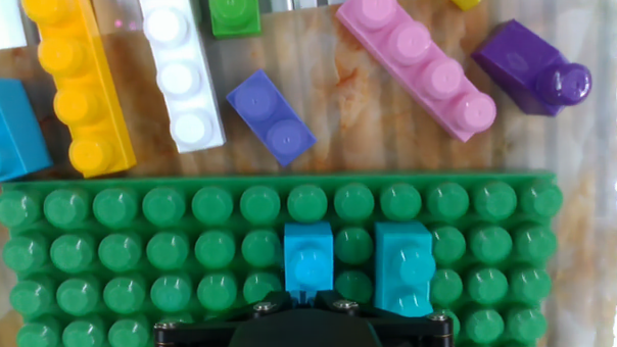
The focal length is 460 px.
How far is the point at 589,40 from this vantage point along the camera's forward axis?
13.32 inches

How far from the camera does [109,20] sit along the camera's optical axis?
0.319 metres

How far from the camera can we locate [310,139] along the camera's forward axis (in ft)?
1.051

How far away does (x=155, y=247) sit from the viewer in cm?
31.0

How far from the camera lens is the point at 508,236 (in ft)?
1.045

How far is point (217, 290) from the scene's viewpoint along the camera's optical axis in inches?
12.49

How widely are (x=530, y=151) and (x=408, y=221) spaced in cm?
11.4

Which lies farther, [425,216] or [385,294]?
[425,216]

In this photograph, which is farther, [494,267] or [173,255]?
[494,267]

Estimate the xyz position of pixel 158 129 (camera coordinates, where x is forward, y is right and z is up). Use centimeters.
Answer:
(33.3, -10.8, 3.2)

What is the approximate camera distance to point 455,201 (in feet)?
1.019

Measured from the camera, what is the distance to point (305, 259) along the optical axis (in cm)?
28.4

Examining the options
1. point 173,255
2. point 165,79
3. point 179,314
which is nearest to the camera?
point 165,79

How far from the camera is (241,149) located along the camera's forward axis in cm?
33.9

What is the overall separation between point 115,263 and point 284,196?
0.123m

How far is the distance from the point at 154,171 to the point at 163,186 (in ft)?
0.107

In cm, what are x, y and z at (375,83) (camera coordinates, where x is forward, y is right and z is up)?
(33.6, 4.9, 6.5)

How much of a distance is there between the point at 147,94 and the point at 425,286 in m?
0.231

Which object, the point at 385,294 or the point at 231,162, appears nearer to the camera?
the point at 385,294

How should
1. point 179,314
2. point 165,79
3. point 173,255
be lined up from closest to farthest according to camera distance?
point 165,79
point 173,255
point 179,314

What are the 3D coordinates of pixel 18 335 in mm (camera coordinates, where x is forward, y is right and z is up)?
(322, -204, -114)

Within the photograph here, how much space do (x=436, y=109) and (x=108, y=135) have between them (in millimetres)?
224

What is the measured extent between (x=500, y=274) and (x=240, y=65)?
9.23 inches
